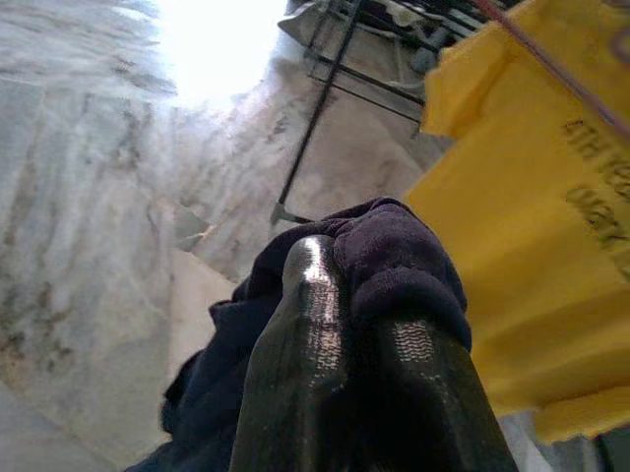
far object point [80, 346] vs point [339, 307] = point [80, 346]
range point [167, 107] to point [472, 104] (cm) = 86.5
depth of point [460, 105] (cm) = 48.6
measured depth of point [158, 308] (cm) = 78.6
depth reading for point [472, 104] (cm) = 48.4
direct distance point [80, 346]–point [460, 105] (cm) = 72.0
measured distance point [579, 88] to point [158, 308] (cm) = 75.5
